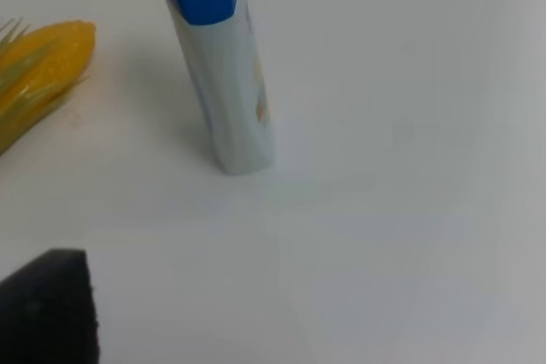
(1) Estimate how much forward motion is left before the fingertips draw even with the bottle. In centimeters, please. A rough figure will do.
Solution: In the gripper's forward direction, the gap from the tips to the bottle measures 21 centimetres.
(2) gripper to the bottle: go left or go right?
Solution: For alignment with the bottle, the direction of travel is left.
